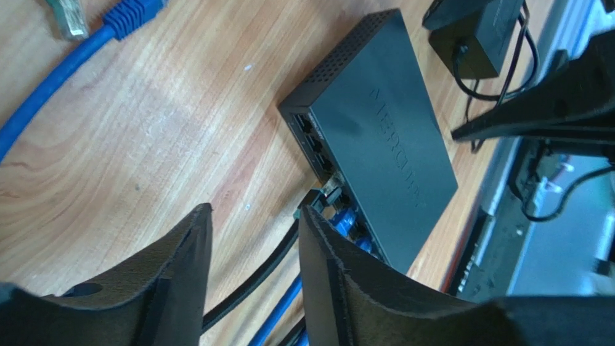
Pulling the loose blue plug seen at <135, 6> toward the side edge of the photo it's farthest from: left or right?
right
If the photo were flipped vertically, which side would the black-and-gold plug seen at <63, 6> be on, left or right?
left
